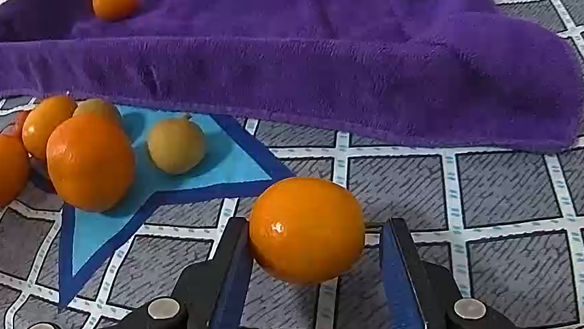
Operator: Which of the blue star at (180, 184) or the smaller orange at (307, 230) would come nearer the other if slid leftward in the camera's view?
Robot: the smaller orange
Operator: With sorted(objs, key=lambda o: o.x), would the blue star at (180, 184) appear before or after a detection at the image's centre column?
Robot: before
